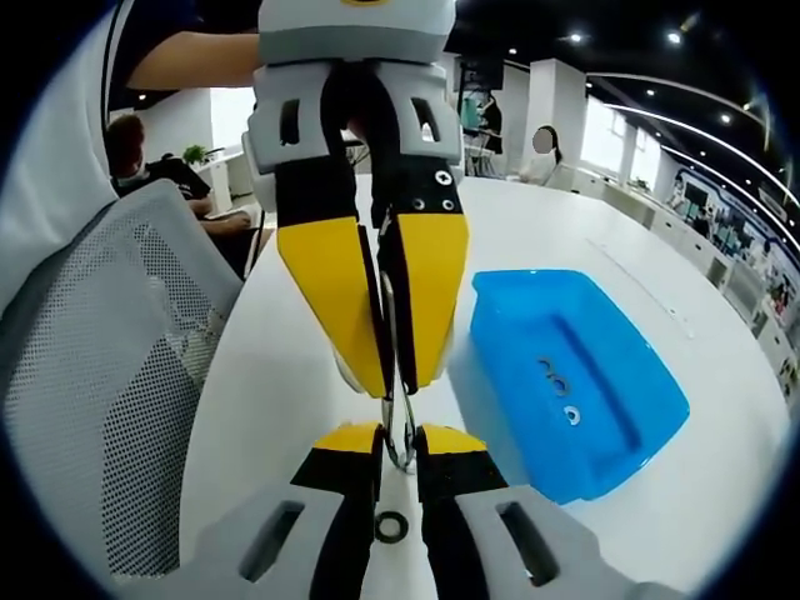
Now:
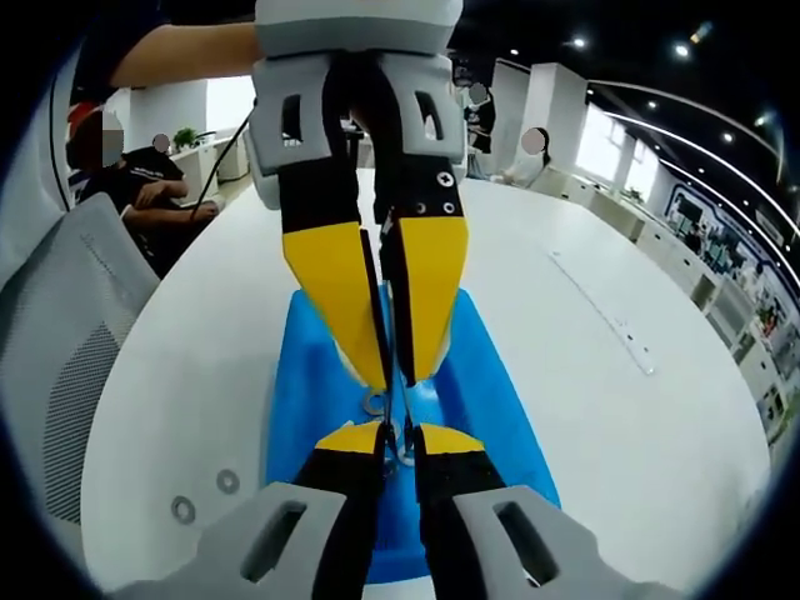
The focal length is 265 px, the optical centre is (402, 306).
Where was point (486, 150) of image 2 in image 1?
[498, 151]
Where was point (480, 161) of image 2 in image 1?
[493, 162]
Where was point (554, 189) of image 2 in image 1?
[564, 185]
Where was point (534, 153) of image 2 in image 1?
[545, 151]
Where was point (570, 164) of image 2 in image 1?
[577, 159]
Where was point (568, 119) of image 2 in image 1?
[570, 114]
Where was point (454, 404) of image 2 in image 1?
[590, 361]
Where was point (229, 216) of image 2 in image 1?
hidden
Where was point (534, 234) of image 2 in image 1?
[580, 230]
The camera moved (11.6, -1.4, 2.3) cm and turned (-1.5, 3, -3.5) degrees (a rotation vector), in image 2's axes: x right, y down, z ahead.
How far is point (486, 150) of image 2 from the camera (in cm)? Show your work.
Same point in image 1: (498, 151)
Lens distortion: too large to triangulate
Estimated depth: about 219.9 cm
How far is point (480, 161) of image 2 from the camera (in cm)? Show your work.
Same point in image 1: (493, 162)
Lens distortion: too large to triangulate
Estimated depth: about 222.1 cm
